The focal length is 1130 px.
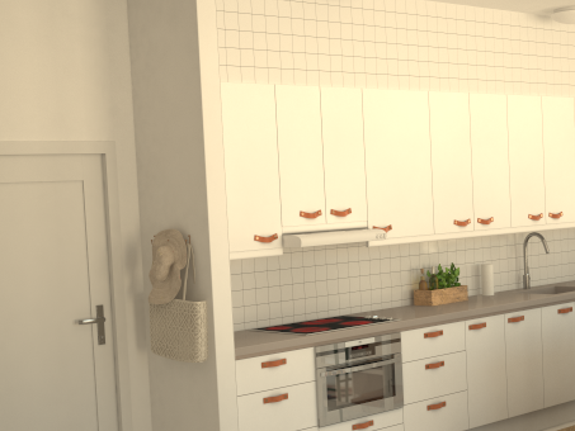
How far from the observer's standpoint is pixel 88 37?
19.5ft

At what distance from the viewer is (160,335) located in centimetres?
590

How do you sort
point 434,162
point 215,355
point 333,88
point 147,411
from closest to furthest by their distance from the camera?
1. point 215,355
2. point 147,411
3. point 333,88
4. point 434,162

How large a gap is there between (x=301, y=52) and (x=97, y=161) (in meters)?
1.35

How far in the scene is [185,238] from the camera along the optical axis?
19.1 feet

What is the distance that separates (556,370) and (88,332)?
134 inches

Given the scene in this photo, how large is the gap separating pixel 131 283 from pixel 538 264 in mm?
3641

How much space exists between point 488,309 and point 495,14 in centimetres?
204

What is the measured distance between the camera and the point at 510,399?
7328 mm

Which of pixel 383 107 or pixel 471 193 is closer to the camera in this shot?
pixel 383 107

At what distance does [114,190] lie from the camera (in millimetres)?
6012

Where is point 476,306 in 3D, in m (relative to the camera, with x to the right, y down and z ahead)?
(1.23, 0.59, 7.22)

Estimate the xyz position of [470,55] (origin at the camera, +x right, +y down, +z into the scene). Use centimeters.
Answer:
(121, -106, 746)

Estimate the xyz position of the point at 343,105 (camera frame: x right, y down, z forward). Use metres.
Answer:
(0.33, -0.65, 6.68)

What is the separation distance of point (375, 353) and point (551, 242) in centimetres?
266

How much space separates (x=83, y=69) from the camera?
592 cm

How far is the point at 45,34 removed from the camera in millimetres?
5777

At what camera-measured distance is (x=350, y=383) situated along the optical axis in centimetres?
635

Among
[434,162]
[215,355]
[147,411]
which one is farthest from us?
[434,162]

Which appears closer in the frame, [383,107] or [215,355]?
[215,355]

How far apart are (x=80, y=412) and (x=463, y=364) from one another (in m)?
2.46

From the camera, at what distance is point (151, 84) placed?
5.97 metres

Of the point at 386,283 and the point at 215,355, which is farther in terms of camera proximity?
the point at 386,283
